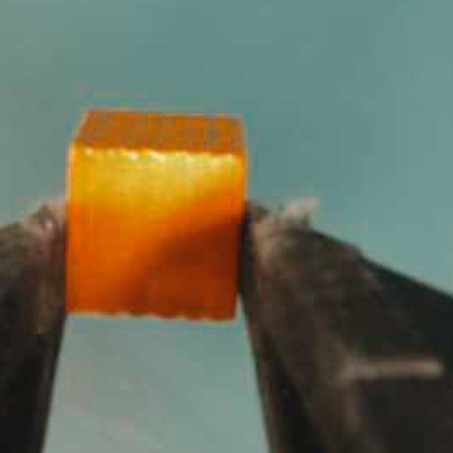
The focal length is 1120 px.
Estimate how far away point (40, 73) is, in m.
0.323
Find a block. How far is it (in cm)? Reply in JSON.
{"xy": [155, 214], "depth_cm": 14.4}
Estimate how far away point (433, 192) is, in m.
0.292
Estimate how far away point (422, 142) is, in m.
0.294
